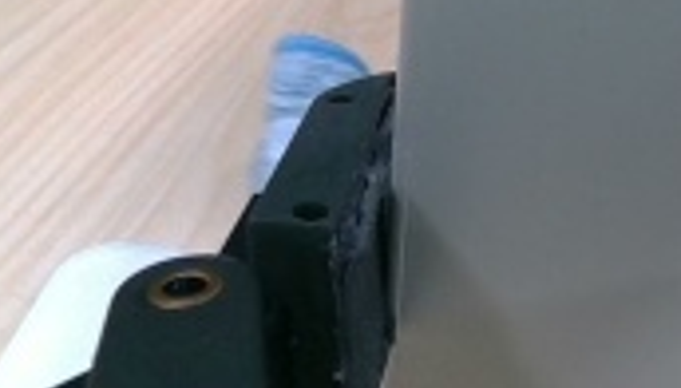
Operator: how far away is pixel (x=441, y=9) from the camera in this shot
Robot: 7.2 cm
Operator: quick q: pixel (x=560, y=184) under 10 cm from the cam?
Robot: yes
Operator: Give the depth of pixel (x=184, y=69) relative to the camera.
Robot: 34.1 cm
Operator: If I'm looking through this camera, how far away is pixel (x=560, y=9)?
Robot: 6.8 cm
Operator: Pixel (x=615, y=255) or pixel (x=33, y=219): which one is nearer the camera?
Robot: pixel (x=615, y=255)
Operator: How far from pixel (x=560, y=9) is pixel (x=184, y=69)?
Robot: 28.6 cm
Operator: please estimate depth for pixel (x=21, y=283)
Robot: 27.5 cm
